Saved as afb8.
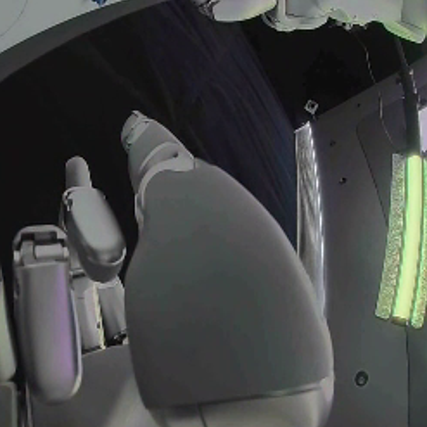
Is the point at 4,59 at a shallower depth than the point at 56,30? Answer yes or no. Yes.
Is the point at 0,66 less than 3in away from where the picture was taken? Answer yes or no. No.
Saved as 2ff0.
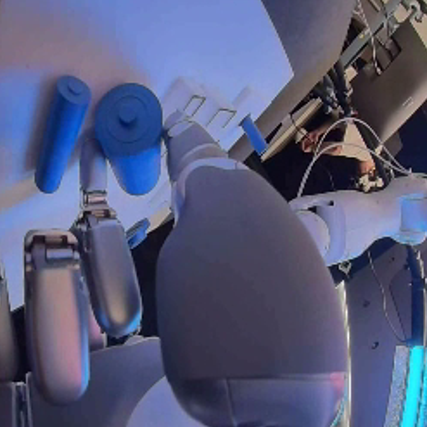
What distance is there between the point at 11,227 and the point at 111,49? My estimate is 4.4in.
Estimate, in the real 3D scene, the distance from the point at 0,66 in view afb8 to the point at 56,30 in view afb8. About 4.3in apart.
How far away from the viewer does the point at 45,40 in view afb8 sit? Roughly 9.3in from the viewpoint.
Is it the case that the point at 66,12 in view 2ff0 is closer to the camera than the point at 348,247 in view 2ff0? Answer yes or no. Yes.
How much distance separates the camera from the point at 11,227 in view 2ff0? 4.3in from the camera.
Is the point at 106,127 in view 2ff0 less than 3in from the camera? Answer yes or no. No.
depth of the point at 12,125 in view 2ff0 I'd estimate 2.6in.
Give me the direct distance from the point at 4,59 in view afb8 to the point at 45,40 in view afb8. Estimated: 2.9in.
